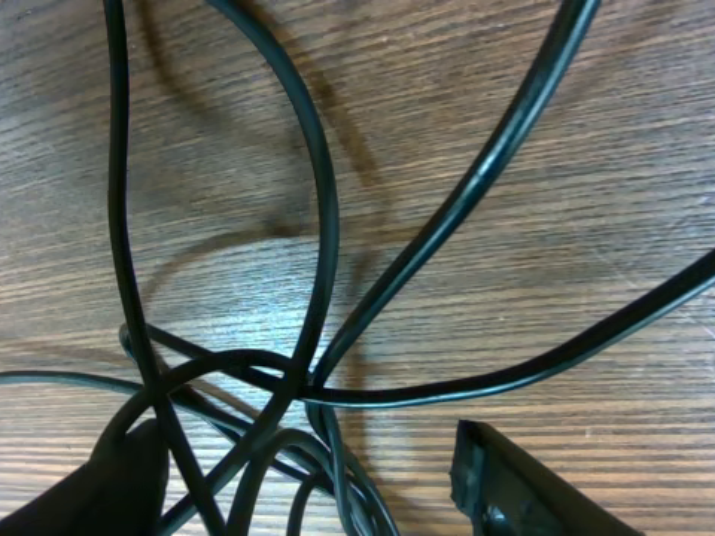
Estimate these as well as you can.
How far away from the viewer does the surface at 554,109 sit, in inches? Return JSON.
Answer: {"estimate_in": 3.6}
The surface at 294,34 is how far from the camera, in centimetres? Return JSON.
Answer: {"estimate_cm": 9.4}
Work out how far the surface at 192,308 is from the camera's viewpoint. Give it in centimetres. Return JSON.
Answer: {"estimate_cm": 13.4}
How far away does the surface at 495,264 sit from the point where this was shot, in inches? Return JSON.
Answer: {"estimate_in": 4.3}
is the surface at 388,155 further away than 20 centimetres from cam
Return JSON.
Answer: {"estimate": false}
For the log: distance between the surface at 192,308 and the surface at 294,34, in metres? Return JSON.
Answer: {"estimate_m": 0.078}
